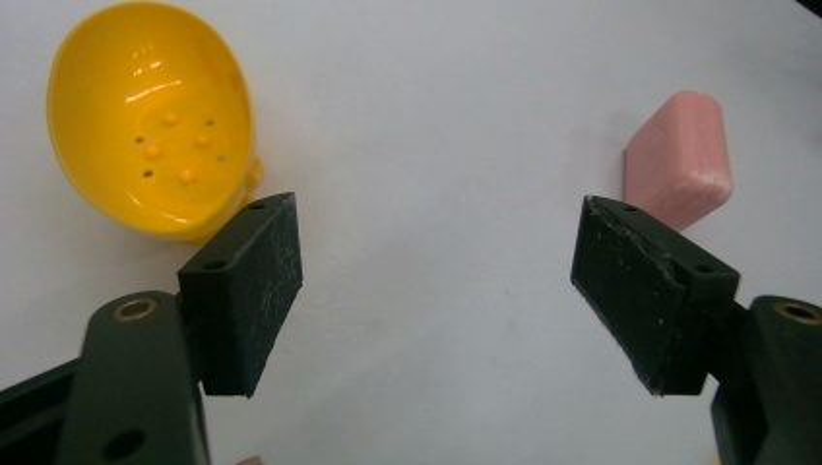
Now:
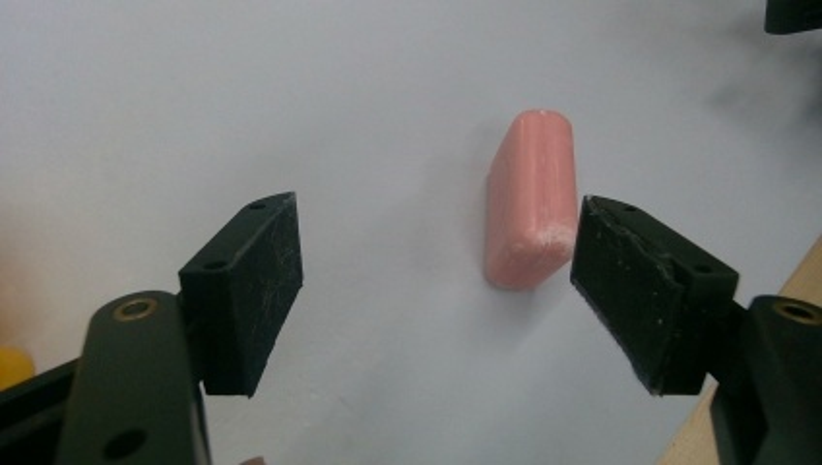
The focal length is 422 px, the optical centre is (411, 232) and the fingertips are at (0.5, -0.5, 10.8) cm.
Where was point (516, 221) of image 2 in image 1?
[679, 166]
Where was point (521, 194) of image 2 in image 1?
[682, 148]
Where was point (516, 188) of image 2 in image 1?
[677, 144]
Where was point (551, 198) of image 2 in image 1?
[709, 153]
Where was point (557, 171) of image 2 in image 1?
[713, 136]
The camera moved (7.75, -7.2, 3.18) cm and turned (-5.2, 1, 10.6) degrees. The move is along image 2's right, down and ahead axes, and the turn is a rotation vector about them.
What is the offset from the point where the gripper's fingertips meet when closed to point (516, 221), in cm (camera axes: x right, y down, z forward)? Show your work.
Same point in image 1: (679, 166)
Lens distortion: small
Corrected for the turn = (679, 166) rotated by (5.2, -1, -10.6) degrees = (655, 79)
Parallax in y = 79 − 221 = -142 px
Pixels from centre = 79 − 232 = -153 px
Depth = (focal length × move down − pixels from centre × move ahead) / parallax = (422 × (-7.2) − (-153) × 3.18) / (-142) = (-3038.4 − (-486.54)) / (-142) = -2551.86 / (-142) = 18.0 cm
Right of the camera = (x − centre x) × depth / focal length = (516 − 411) × 18.0 / 422 = 4.5 cm
Down from the camera = (y − centre y) × depth / focal length = (221 − 232) × 18.0 / 422 = -0.5 cm
Offset = (right, down, depth) − fingertips = (4.5, -0.5, 18.0) − (0.5, -0.5, 10.8) = (4.0, 0.0, 7.2) cm
Is that point where the fingertips would close? no
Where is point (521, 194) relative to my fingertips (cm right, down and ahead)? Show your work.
Same point in image 1: (682, 148)
Lens distortion: small
Corrected for the turn = (682, 148) rotated by (5.2, -1, -10.6) degrees = (655, 60)
Parallax in x = 655 − 521 = 134 px
Pixels from centre = 655 − 411 = 244 px
Depth = (focal length × move right − pixels from centre × move ahead) / parallax = (422 × 7.75 − 244 × 3.18) / 134 = (3270.5 − 775.92) / 134 = 2494.58 / 134 = 18.6 cm
Right of the camera = (x − centre x) × depth / focal length = (521 − 411) × 18.6 / 422 = 4.8 cm
Down from the camera = (y − centre y) × depth / focal length = (194 − 232) × 18.6 / 422 = -1.7 cm
Offset = (right, down, depth) − fingertips = (4.8, -1.7, 18.6) − (0.5, -0.5, 10.8) = (4.3, -1.2, 7.8) cm
Is that point where the fingertips would close? no
